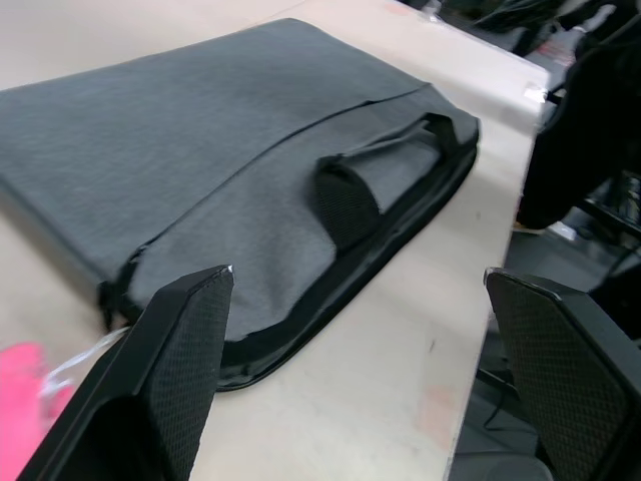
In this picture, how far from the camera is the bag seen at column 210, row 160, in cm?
25.9 centimetres
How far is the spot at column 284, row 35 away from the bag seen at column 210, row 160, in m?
0.248 metres
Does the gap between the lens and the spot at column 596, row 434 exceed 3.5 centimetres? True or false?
True
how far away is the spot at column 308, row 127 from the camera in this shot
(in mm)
313 millimetres
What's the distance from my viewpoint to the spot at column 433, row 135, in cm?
35.1 centimetres
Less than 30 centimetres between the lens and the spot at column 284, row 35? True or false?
False
